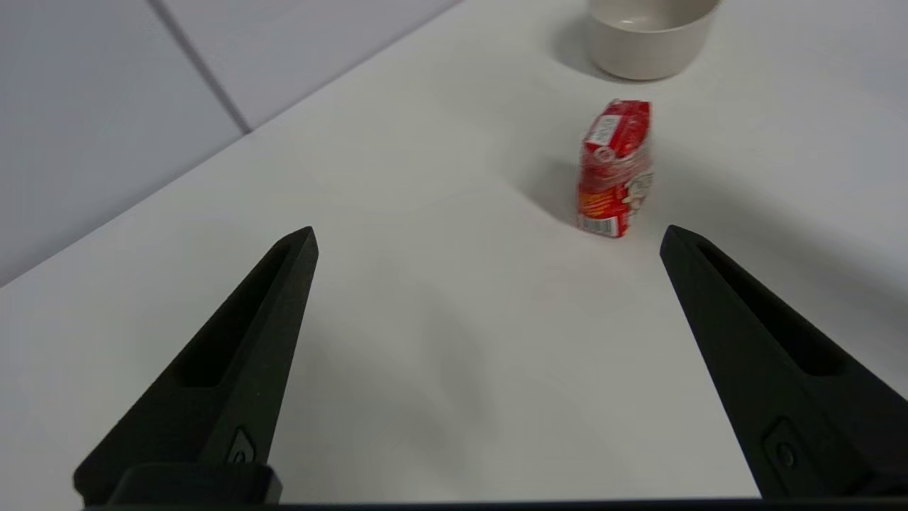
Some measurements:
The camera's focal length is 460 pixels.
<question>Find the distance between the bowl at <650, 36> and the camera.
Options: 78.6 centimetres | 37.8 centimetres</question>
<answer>37.8 centimetres</answer>
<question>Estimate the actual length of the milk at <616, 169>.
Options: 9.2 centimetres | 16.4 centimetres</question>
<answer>9.2 centimetres</answer>
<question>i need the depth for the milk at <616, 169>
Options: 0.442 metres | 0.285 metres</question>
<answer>0.285 metres</answer>
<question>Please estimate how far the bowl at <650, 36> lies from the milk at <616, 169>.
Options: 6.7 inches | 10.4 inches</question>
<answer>6.7 inches</answer>
